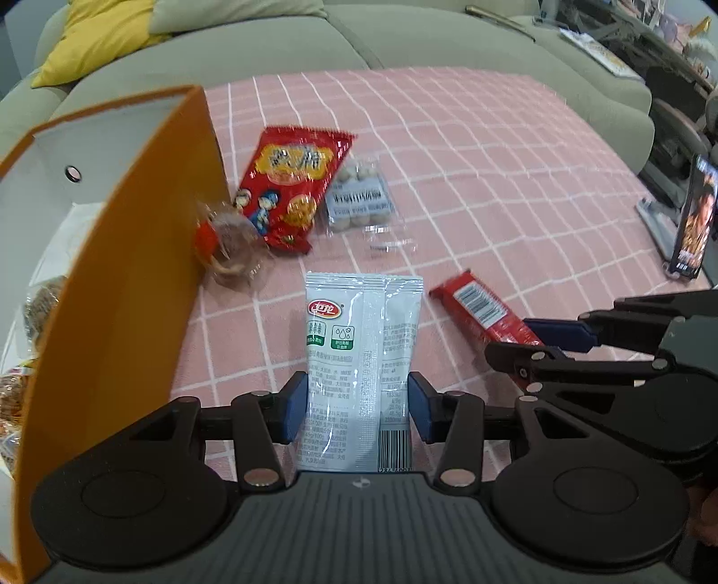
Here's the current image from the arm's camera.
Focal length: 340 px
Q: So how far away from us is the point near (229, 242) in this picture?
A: ~7.8 inches
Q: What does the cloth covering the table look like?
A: Pink with white grid lines
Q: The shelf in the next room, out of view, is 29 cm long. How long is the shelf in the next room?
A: The shelf in the next room is 29 cm long.
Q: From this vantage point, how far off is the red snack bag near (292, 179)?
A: ~9.5 inches
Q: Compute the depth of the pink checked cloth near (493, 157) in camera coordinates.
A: ~13.1 inches
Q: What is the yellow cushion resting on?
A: The pale green sofa
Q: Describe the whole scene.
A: A black gripper with blue pads has a white snack pouch between its jaws, above a table with a pink checked cloth. Red snack packets and clear-wrapped items lie nearby, and an orange-sided box with more wrapped items stands on the left. A pale green sofa with cushions is in the background.
